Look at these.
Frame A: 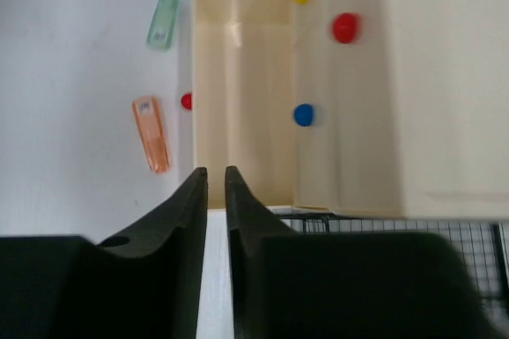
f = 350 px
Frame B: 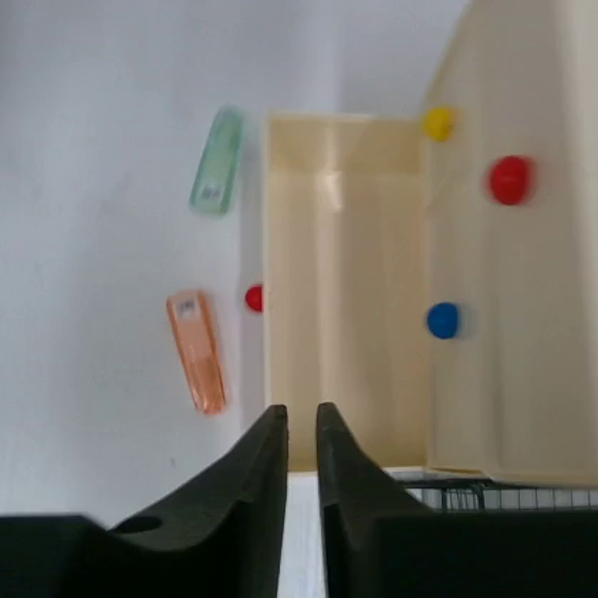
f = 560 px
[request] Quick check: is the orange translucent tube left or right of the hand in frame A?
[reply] Left
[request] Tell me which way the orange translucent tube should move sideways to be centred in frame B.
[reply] Right
